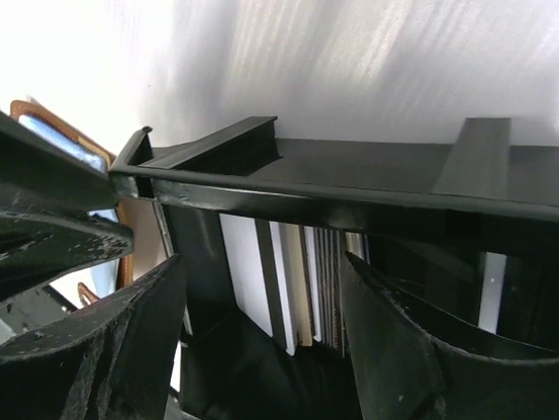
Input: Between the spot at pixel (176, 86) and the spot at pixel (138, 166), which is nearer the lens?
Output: The spot at pixel (138, 166).
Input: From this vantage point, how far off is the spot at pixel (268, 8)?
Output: 0.158 m.
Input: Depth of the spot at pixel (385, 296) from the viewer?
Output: 0.102 m.
